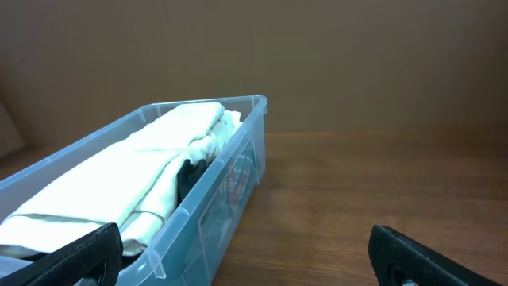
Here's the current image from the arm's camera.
For alignment with the white cloth seen at column 117, row 189, is a left correction of the hand required?
=> yep
my fingertips and the container seen at column 178, row 261, less than 30 cm apart?
=> yep
How far in front of the tool tip does the white cloth seen at column 117, row 189 sit along the tool axis, ignoring sideways offset? (in centimeters)
=> around 14.8 cm
